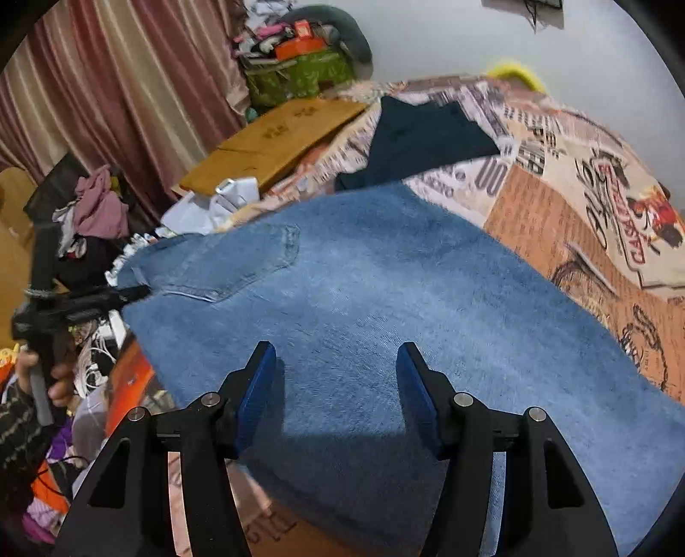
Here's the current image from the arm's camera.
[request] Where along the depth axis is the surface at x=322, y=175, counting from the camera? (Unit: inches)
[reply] 17.0 in.
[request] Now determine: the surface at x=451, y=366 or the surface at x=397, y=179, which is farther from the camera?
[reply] The surface at x=397, y=179.
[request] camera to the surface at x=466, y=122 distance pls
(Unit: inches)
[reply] 13.1 in.
